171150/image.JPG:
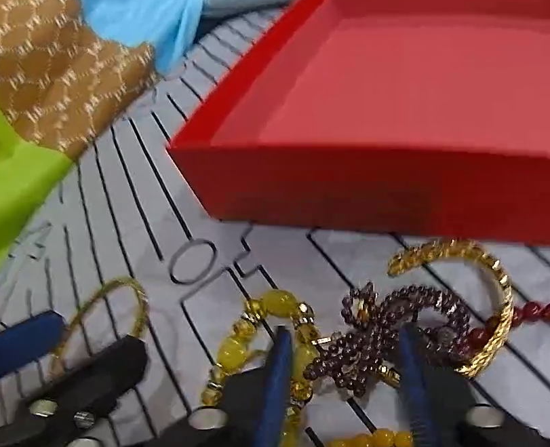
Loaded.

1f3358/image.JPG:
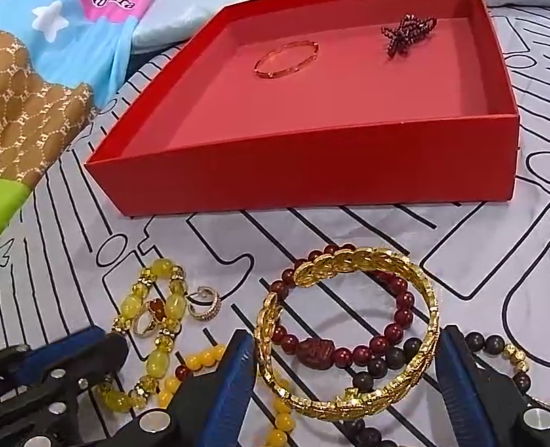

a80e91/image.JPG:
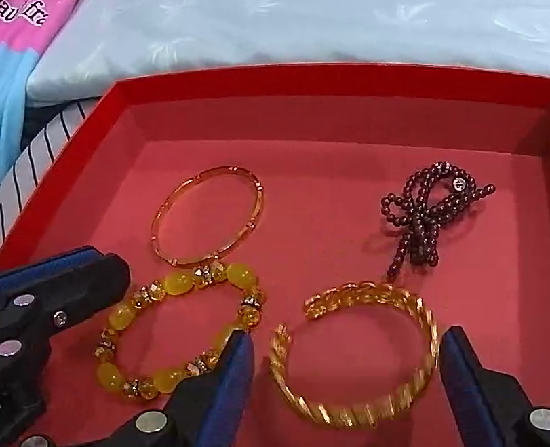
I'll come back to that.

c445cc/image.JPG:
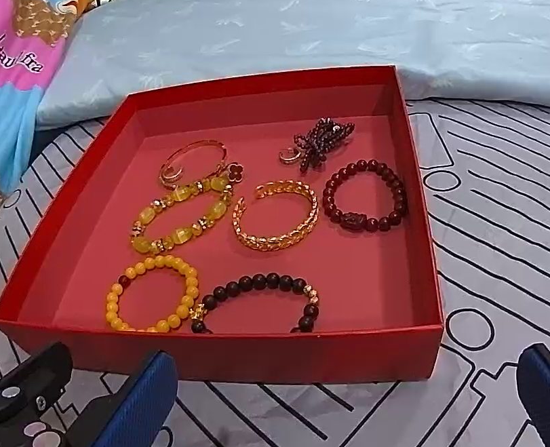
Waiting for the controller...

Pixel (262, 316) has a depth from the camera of 22.6 centimeters.
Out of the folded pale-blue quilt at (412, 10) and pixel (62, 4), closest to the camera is the folded pale-blue quilt at (412, 10).
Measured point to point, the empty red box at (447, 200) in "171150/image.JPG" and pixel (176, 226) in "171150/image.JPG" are 14.2 centimeters apart.
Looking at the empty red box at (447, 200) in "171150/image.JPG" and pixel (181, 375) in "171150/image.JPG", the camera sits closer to the empty red box at (447, 200) in "171150/image.JPG".
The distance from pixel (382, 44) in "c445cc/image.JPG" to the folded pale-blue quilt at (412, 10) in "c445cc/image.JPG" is 11.6 centimeters.
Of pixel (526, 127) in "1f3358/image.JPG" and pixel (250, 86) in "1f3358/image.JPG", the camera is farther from pixel (250, 86) in "1f3358/image.JPG".
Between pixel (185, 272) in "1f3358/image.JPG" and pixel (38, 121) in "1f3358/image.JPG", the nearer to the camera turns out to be pixel (185, 272) in "1f3358/image.JPG".
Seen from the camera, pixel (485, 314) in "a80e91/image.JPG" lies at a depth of 13.9 centimeters.
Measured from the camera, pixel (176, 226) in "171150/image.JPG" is 22.5 centimeters away.
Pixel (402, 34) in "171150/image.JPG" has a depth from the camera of 28.8 centimeters.
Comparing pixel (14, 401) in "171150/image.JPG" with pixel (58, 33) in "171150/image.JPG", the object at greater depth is pixel (58, 33) in "171150/image.JPG".
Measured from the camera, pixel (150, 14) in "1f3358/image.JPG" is 51.7 centimeters away.
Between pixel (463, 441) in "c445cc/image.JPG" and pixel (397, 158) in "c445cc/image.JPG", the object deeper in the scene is pixel (397, 158) in "c445cc/image.JPG".
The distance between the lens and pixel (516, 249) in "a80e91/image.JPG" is 15.1 centimeters.
